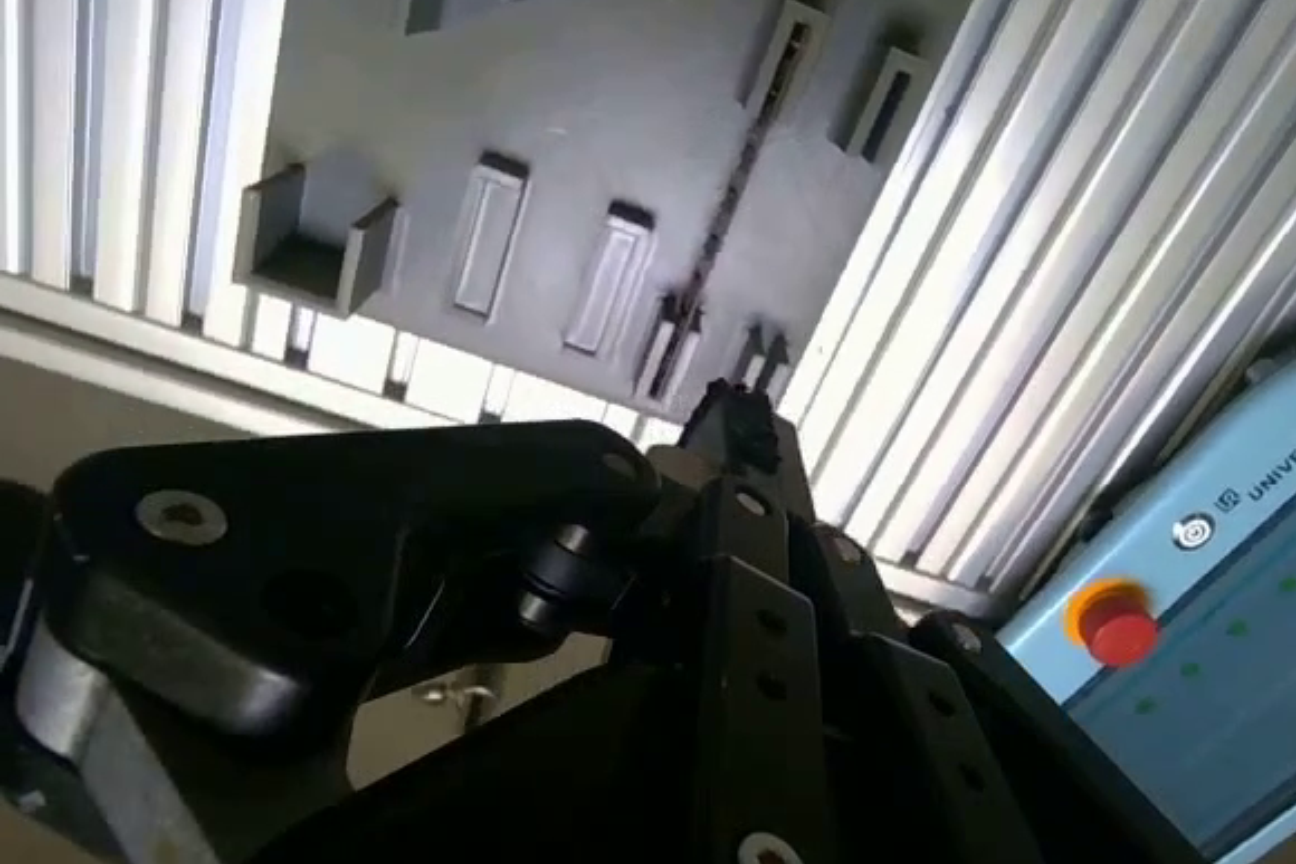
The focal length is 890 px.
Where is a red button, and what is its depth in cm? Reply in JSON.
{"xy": [1120, 630], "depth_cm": 35.8}
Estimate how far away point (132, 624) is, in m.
0.06
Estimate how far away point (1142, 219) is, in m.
0.33
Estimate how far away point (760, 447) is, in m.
0.15
